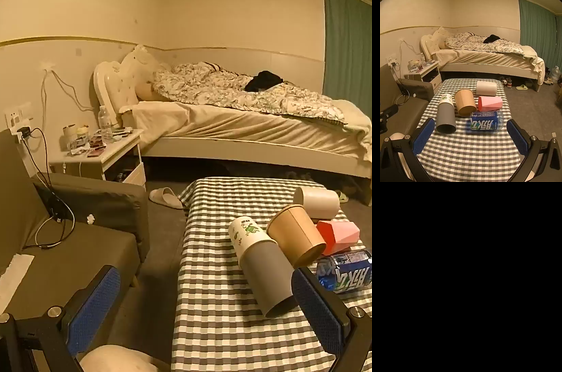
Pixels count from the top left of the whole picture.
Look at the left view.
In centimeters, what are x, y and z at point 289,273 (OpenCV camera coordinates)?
(13.7, 11.5, 23.7)

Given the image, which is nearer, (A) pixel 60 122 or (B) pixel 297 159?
(A) pixel 60 122

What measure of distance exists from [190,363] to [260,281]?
14.7 cm

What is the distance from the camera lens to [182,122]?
1.318 meters

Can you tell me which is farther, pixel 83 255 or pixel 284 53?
pixel 284 53

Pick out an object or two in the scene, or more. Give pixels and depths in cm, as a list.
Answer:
- pink faceted cup (339, 235): 29.6 cm
- grey sofa (71, 264): 58.6 cm
- grey cup (267, 278): 24.1 cm
- white printed paper cup (246, 233): 32.0 cm
- brown paper cup (296, 237): 29.2 cm
- blue-labelled bottle (349, 271): 22.1 cm

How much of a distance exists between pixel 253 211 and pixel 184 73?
167.6cm

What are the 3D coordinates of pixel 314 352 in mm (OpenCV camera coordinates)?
(173, 225, 175)

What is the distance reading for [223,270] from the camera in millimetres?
326

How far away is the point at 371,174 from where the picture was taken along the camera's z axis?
1090 millimetres

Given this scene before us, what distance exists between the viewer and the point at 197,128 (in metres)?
1.306

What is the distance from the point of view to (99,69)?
1.175m

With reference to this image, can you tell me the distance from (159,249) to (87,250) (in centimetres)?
46.8

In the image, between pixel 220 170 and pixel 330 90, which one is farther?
pixel 330 90

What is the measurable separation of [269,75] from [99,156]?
1.595m

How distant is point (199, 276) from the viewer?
0.319 meters

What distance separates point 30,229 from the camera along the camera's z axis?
0.700 metres

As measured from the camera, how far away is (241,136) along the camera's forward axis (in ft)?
4.142
